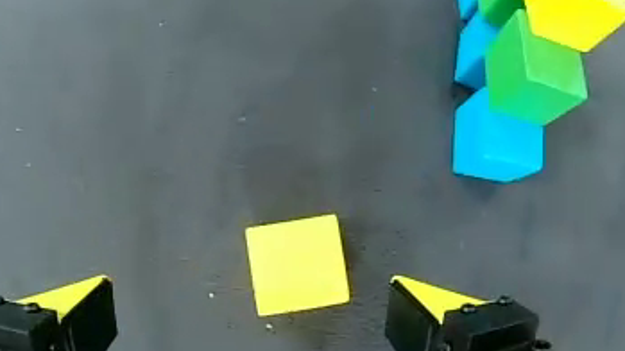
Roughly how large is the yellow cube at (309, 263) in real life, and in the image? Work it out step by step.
Real size ≈ 2.9 cm
Edges: (251, 272), (343, 258)
Size in pixels = sqrt((343 - 251)^2 + (272 - 258)^2) = 93 px
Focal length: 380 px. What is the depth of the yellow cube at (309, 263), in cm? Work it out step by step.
Distance = focal length * real size / size in pixels = 380 * 2.9 / 93 = 11.8 cm
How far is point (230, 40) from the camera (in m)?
0.171
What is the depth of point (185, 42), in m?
0.172
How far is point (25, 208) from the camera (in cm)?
15.6
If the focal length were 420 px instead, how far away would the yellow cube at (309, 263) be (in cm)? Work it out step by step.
Distance = focal length * real size / size in pixels = 420 * 2.9 / 93 = 13.1 cm
